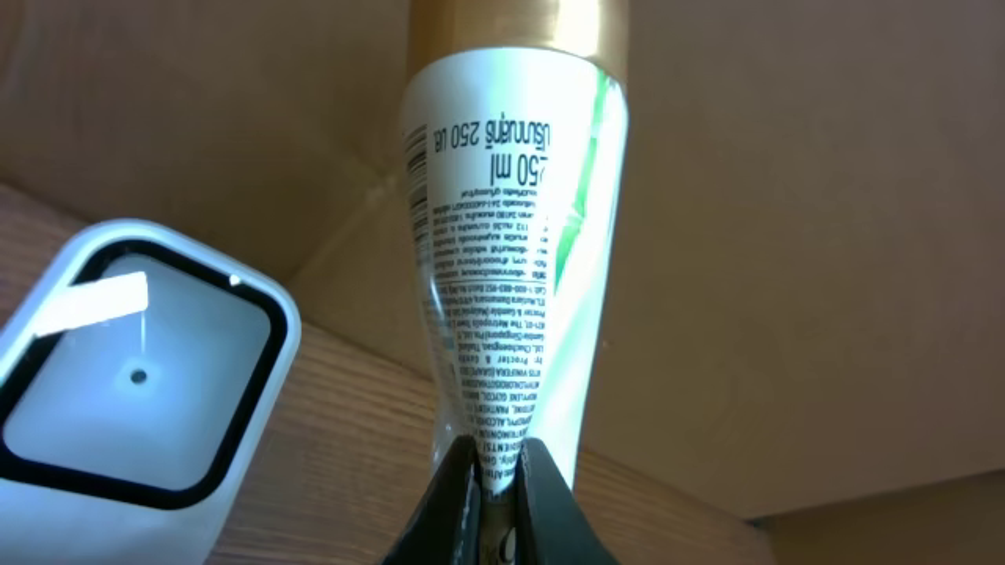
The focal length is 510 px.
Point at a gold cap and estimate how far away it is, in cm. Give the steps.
Location: (573, 25)
Opposite edges: (410, 35), (627, 43)
Size in the image = √((627 − 410)² + (43 − 35)²) = 217 px
Actual size ≈ 4.6 cm
Depth = focal length × actual size ÷ size in the image = 510 × 4.6 ÷ 217 = 10.8 cm
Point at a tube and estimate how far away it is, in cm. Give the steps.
Location: (514, 109)
Opposite edges: (420, 281), (605, 281)
Size in the image = 605 − 420 = 185 px
Actual size ≈ 3.7 cm
Depth = focal length × actual size ÷ size in the image = 510 × 3.7 ÷ 185 = 10.2 cm
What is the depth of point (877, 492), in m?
0.607
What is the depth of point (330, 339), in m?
0.332
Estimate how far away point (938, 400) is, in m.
0.430
